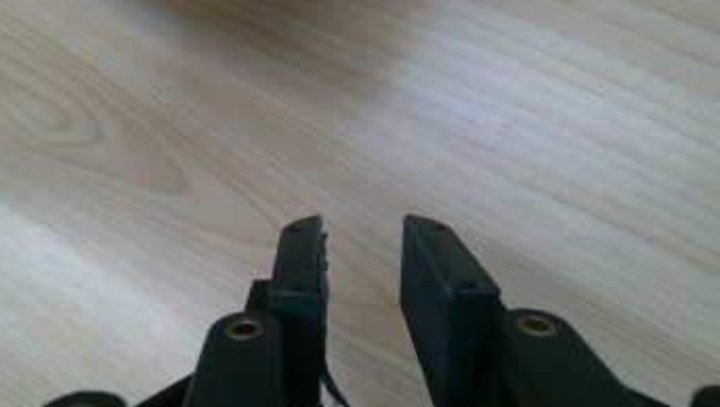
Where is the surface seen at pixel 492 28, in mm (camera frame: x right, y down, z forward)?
(45, -60, 163)

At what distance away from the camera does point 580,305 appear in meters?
0.145

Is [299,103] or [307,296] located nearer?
[307,296]

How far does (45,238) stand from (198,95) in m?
0.072

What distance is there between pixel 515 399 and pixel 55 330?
0.475ft

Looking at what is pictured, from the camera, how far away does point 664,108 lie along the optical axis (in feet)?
0.516

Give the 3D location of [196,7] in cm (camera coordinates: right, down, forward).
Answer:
(-6.0, -7.2, 16.4)

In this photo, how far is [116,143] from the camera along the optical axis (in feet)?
0.505

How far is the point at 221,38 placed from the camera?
6.37 inches

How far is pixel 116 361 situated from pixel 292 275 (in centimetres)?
9.9

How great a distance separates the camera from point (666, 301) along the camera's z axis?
5.72 inches

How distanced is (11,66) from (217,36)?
0.078 m

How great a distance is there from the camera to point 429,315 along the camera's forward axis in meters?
0.084

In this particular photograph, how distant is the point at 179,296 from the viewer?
0.144m

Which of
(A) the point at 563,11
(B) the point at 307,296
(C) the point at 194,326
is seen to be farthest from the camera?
(A) the point at 563,11

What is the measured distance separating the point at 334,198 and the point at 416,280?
0.210ft

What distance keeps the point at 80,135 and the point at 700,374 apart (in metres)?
0.214

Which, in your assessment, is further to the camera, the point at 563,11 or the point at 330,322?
the point at 563,11

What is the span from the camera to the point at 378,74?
159mm

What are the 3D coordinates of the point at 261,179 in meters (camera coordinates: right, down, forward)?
(-0.033, -0.008, 0.152)

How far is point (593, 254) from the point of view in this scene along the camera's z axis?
14.8cm

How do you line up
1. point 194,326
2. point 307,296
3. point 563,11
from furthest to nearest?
point 563,11 > point 194,326 > point 307,296
